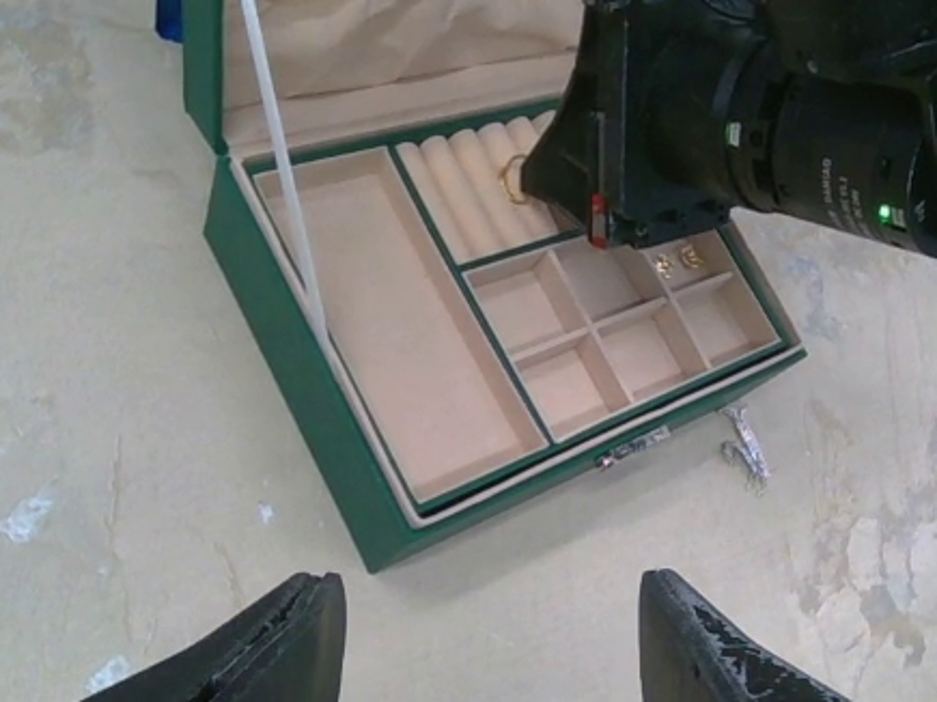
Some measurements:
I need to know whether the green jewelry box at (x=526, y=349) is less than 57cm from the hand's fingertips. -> yep
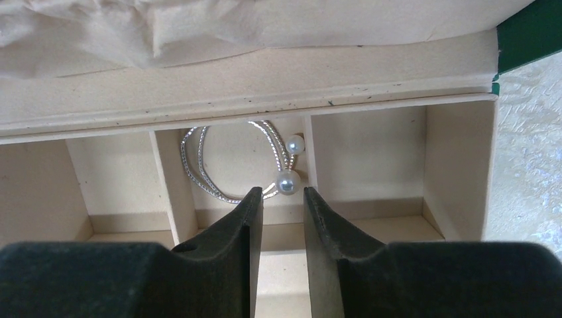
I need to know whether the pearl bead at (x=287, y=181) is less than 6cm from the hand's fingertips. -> yep
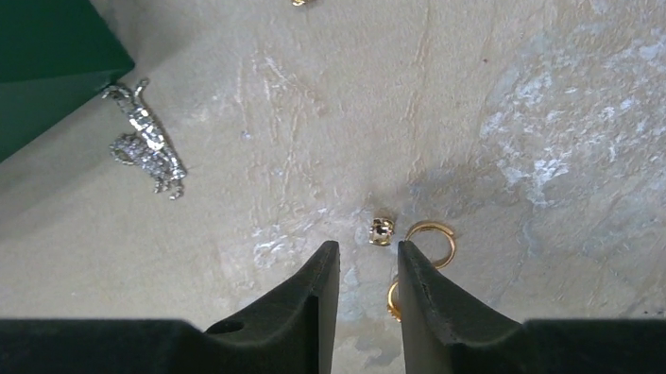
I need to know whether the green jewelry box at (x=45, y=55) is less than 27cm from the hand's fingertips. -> yep
